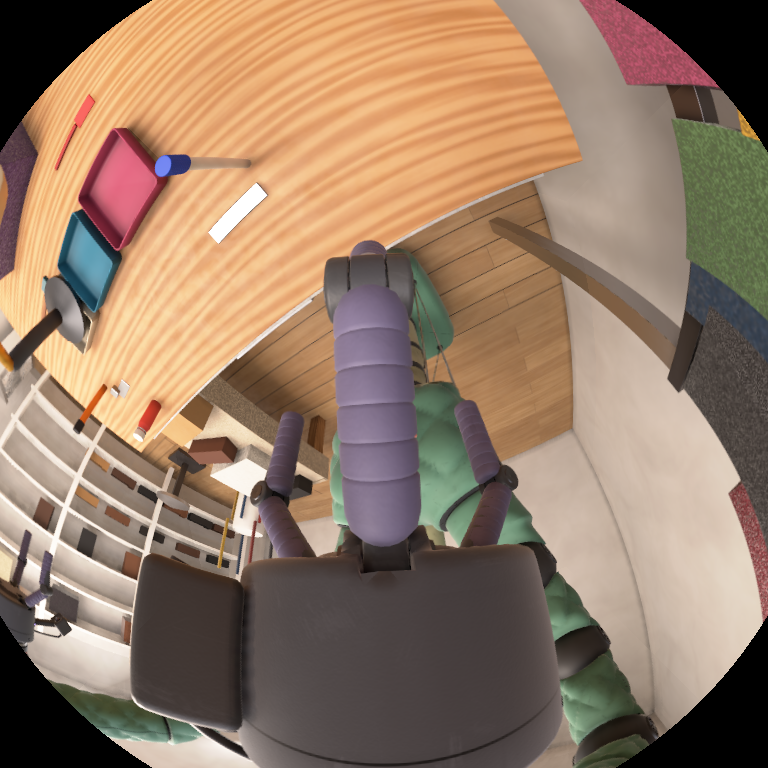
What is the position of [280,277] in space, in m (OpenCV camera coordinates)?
(-0.134, -0.138, 0.314)

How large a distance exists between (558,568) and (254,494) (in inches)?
96.57

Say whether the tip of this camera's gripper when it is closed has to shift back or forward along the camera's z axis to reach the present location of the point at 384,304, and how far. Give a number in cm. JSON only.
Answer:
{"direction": "back", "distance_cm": 9.0}

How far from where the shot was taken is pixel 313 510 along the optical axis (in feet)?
9.74

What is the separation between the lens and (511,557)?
40 millimetres

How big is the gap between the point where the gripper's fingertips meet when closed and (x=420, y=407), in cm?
41.4

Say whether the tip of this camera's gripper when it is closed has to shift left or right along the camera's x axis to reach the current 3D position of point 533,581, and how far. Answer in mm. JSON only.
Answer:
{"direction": "right", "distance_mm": 34}

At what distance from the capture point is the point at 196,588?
0.03m

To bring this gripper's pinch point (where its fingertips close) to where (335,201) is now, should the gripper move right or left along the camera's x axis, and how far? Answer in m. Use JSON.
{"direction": "left", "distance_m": 0.051}

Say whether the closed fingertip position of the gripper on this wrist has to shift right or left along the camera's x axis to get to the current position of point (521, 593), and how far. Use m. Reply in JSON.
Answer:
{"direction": "right", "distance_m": 0.029}

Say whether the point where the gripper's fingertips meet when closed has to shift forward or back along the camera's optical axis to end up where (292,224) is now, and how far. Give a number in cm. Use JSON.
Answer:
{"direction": "forward", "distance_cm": 13.6}

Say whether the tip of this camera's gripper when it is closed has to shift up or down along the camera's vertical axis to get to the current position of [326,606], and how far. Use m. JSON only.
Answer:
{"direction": "down", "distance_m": 0.039}

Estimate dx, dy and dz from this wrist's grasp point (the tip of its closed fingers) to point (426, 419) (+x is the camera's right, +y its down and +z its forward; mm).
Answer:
(85, 73, 375)

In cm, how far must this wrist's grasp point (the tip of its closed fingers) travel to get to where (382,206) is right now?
23.7

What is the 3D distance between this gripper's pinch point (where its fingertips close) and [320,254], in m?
0.24

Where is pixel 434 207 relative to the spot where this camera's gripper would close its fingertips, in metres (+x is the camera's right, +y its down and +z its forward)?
(0.063, -0.201, 0.133)

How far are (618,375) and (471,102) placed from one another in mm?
1346

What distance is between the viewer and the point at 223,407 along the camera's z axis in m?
1.06

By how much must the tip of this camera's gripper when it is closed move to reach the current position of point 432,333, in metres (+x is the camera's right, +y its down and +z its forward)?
(0.216, -0.215, 1.021)

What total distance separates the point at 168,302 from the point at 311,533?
3.50 metres
